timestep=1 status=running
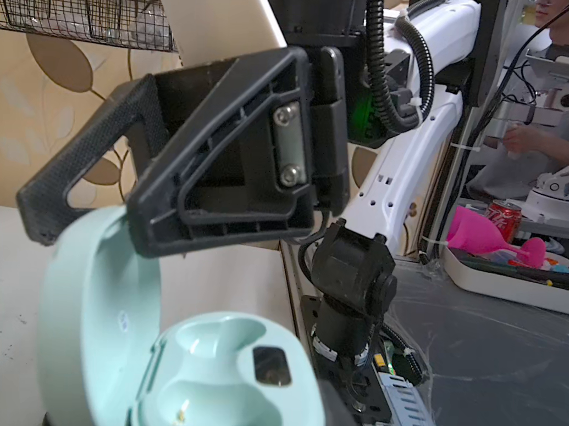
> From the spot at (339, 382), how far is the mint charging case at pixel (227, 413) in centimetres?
About 38.3 cm
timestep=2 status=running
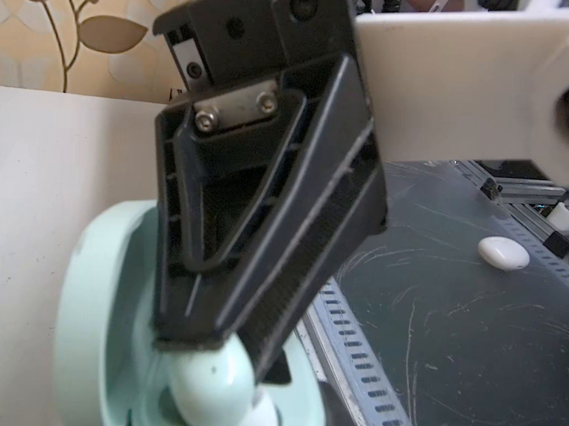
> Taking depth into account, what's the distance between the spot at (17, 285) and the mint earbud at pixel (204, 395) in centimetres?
About 30.1 cm
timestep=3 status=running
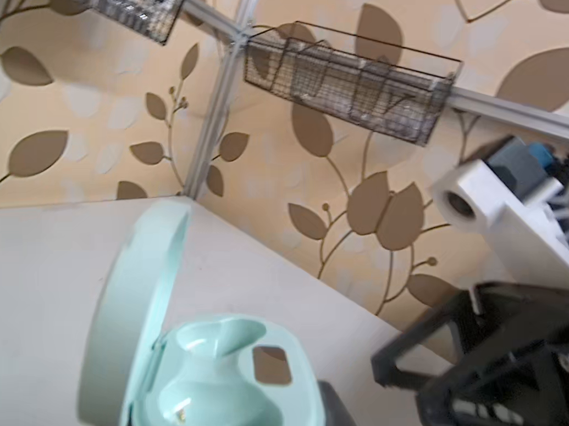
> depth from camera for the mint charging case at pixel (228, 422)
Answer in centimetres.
About 7.4 cm
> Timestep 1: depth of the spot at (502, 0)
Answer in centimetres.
About 41.4 cm
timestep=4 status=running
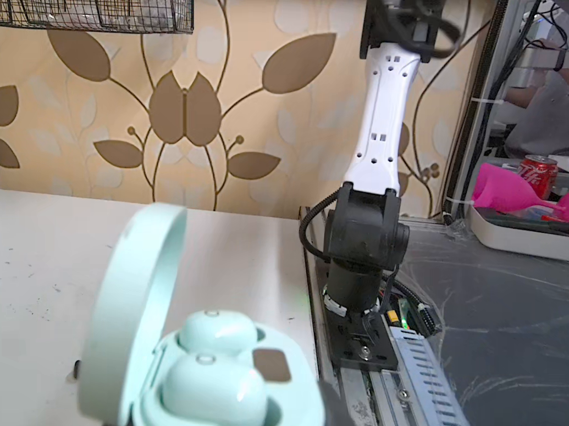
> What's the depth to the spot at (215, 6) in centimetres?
About 64.9 cm
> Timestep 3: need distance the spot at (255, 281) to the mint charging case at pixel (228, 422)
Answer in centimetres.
About 60.5 cm
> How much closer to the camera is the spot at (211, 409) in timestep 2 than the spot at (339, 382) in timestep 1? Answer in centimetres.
36.4 cm
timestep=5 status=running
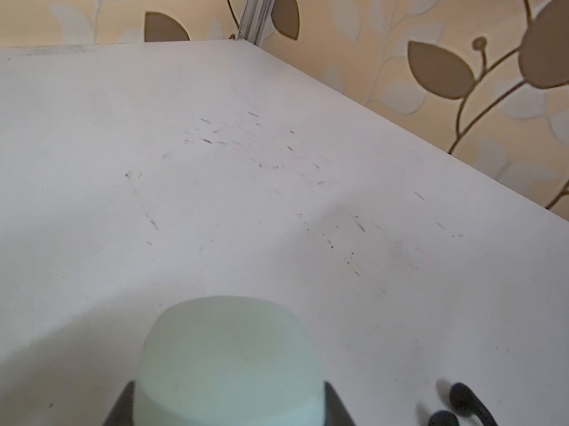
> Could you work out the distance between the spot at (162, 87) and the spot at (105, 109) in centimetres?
About 9.0 cm
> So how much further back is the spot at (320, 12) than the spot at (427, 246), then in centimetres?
About 29.4 cm
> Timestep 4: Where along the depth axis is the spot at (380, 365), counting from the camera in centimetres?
About 41.8 cm
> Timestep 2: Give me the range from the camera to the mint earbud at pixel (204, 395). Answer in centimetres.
About 6.3 cm
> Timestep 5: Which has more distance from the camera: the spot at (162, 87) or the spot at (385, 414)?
The spot at (162, 87)
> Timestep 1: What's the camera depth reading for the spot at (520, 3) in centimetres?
About 65.1 cm
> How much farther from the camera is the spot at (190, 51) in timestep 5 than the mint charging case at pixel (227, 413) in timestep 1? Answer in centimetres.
43.2 cm
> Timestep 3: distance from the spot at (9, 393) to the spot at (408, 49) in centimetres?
About 80.3 cm
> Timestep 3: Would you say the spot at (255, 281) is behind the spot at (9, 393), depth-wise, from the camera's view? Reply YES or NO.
YES
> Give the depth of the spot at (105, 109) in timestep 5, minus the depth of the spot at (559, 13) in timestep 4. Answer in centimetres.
-34.2 cm
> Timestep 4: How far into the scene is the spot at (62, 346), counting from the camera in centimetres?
About 37.6 cm
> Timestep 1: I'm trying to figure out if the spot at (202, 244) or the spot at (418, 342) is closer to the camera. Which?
The spot at (202, 244)
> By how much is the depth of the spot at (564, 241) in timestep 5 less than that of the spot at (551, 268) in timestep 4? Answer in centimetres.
21.9 cm
